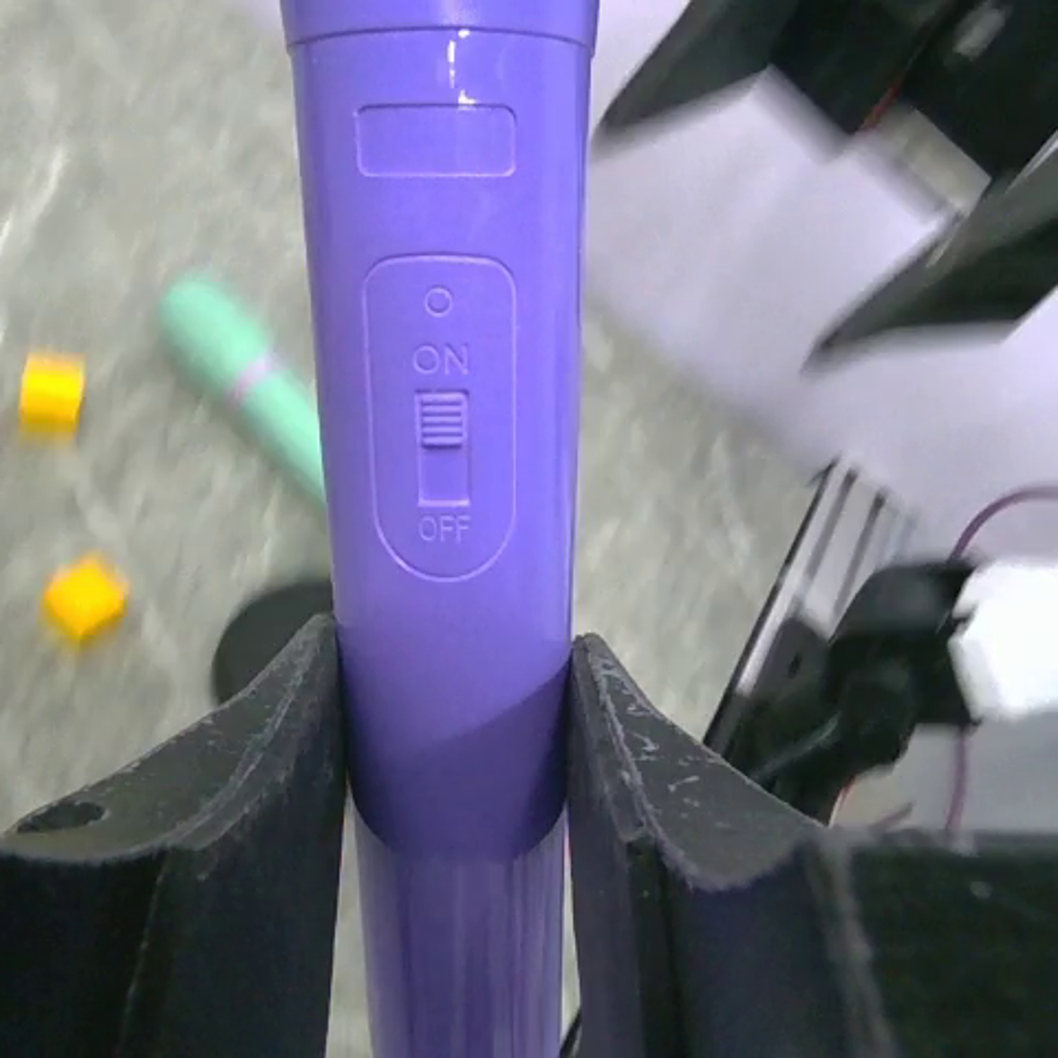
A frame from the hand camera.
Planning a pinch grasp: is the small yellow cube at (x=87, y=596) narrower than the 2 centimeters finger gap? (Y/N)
N
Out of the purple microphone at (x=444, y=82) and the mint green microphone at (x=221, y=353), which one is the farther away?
mint green microphone
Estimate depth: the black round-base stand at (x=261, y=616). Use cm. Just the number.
44.7
